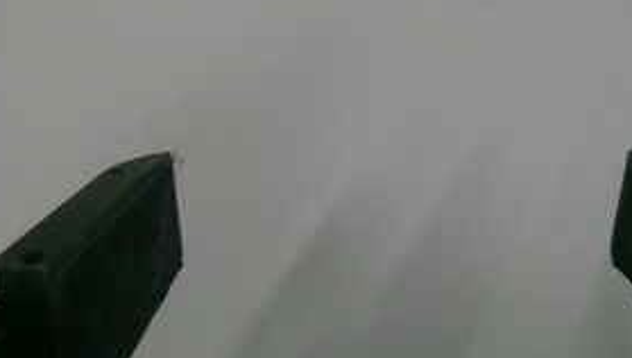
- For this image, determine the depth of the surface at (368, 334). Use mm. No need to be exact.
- 135 millimetres
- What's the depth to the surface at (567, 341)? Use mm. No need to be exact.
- 125 millimetres
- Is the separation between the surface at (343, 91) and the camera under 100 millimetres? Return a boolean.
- False
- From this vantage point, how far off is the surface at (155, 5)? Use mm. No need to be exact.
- 200 millimetres
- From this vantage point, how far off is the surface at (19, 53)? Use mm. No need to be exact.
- 200 millimetres
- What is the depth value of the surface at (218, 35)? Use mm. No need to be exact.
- 188 millimetres
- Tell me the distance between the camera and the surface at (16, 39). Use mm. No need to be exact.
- 203 millimetres
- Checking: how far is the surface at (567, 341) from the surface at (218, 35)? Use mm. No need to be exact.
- 154 millimetres
